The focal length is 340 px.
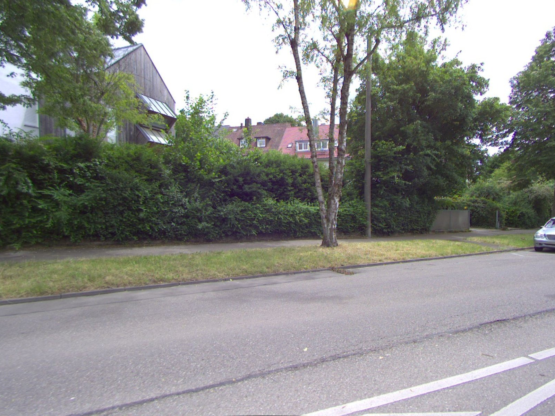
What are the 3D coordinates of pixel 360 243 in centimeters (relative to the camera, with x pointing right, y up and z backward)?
(288, -117, -1195)

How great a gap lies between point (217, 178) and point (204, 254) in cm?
384

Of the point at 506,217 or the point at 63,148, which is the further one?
the point at 506,217

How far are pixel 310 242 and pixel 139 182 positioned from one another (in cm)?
596

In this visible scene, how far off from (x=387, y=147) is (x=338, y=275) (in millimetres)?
9752

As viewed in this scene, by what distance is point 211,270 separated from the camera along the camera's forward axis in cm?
766

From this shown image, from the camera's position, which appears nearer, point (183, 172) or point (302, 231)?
point (183, 172)

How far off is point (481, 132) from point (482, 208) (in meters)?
8.08

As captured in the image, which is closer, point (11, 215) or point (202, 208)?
point (11, 215)

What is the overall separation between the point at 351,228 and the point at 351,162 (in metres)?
3.15

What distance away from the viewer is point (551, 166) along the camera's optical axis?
19.4 meters

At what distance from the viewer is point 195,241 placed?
1195 centimetres

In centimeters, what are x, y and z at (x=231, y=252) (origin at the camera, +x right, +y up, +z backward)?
(-132, -122, -967)

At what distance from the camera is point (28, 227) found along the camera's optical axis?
30.7 feet

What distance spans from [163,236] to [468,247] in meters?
11.1

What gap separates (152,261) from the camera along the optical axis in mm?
8000

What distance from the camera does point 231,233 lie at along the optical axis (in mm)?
12846

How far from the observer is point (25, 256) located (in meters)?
8.49

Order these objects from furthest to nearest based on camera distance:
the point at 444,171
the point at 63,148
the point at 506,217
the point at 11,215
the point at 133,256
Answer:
the point at 506,217 > the point at 444,171 > the point at 63,148 > the point at 11,215 > the point at 133,256

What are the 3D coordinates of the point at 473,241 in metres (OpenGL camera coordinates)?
(8.03, -1.33, -14.25)

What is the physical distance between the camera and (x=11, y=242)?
9.20m

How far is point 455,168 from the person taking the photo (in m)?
18.9

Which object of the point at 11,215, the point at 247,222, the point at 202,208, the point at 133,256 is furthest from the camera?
the point at 247,222
